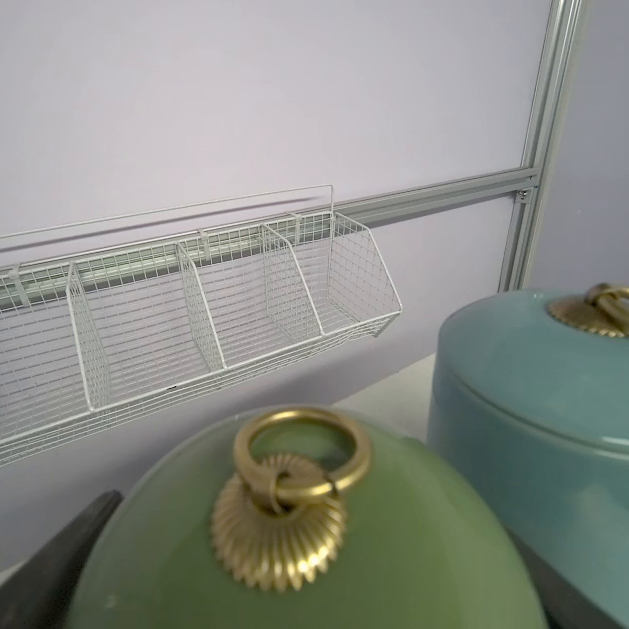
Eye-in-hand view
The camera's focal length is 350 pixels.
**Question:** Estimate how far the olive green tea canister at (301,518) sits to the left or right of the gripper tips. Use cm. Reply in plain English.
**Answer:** 0.4 cm to the right, roughly.

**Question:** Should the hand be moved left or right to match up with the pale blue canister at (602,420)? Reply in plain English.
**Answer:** Looks like right.

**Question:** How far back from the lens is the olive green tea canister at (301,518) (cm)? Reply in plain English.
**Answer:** 5.5 cm or so.

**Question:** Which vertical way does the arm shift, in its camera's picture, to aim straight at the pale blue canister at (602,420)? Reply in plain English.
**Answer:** Head up to aim at the pale blue canister at (602,420).

